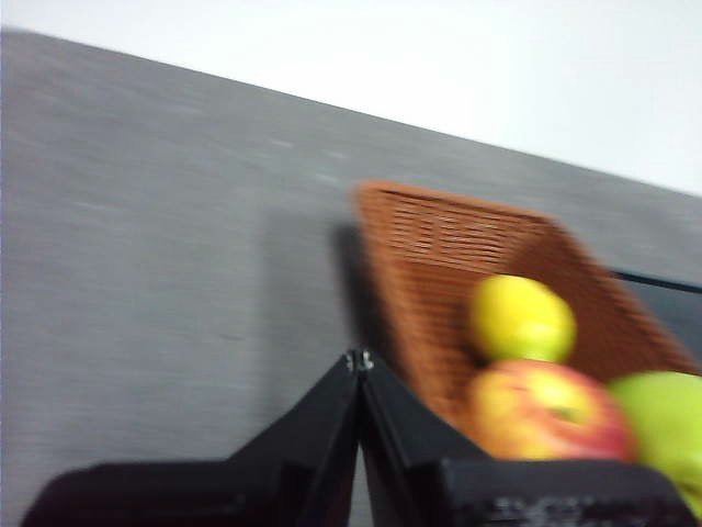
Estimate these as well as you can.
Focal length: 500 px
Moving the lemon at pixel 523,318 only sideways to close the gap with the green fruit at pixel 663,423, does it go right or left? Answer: right
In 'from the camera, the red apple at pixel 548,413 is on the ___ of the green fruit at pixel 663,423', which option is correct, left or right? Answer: left
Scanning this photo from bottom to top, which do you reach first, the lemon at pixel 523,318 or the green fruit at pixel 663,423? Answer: the green fruit
